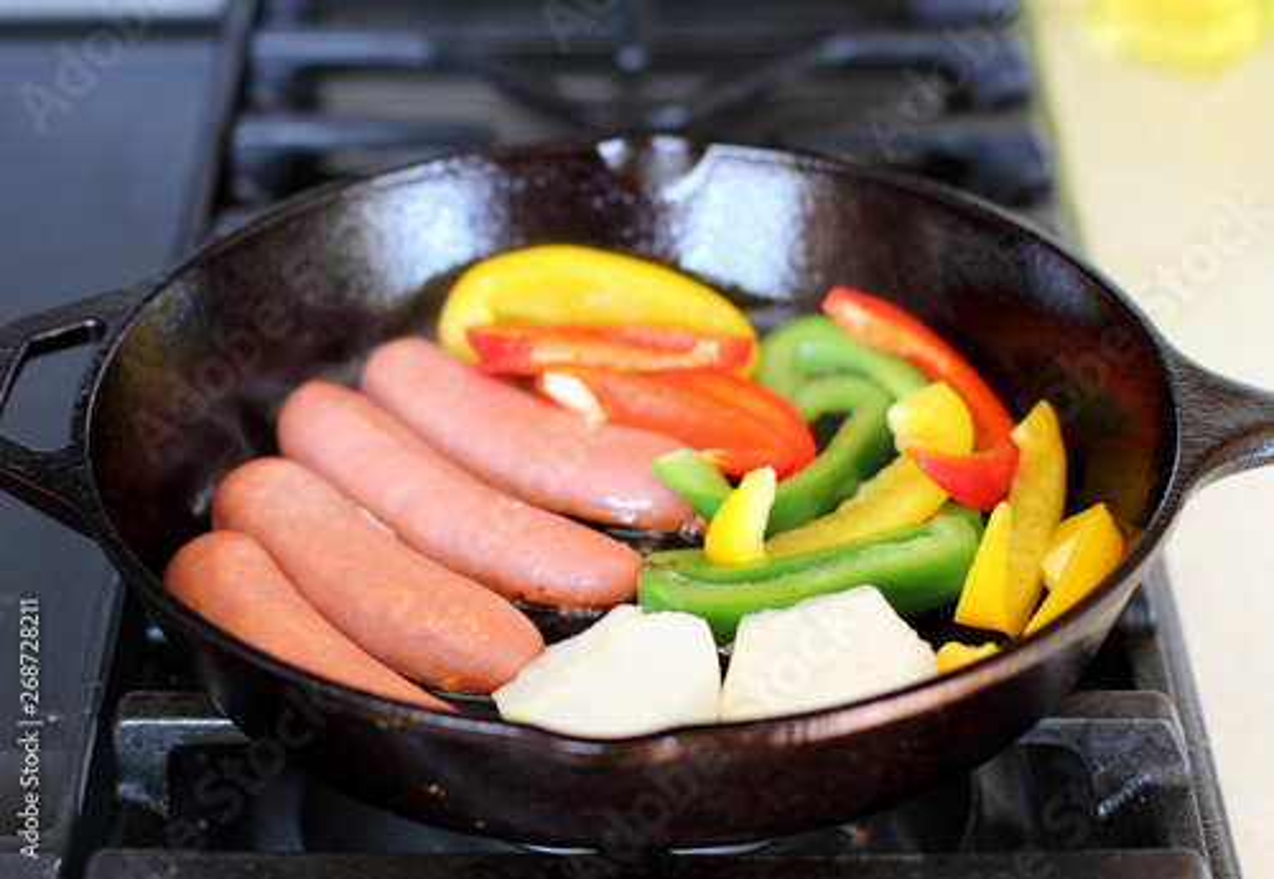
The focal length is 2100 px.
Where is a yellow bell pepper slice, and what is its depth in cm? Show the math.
Pixel: (582, 296)
Endpoints: (452, 291), (745, 317)
Apparent size = sqrt((745 - 452)**2 + (317 - 291)**2) = 294 px
True size ~ 9.1 cm
Depth = focal length * true size / apparent size = 2100 * 9.1 / 294 = 65.0 cm
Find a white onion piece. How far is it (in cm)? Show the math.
Pixel: (620, 678)
Endpoints: (495, 701), (717, 658)
Apparent size = sqrt((717 - 495)**2 + (701 - 658)**2) = 226 px
True size ~ 5.5 cm
Depth = focal length * true size / apparent size = 2100 * 5.5 / 226 = 51.1 cm
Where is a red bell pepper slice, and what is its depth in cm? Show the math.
Pixel: (602, 347)
Endpoints: (470, 342), (750, 350)
Apparent size = sqrt((750 - 470)**2 + (350 - 342)**2) = 280 px
True size ~ 8.4 cm
Depth = focal length * true size / apparent size = 2100 * 8.4 / 280 = 63.0 cm
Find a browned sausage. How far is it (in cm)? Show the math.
Pixel: (452, 505)
Endpoints: (281, 411), (630, 600)
Apparent size = sqrt((630 - 281)**2 + (600 - 411)**2) = 397 px
True size ~ 10.9 cm
Depth = focal length * true size / apparent size = 2100 * 10.9 / 397 = 57.7 cm
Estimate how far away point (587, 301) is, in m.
0.650
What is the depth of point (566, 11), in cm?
80.1
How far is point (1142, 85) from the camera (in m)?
0.810
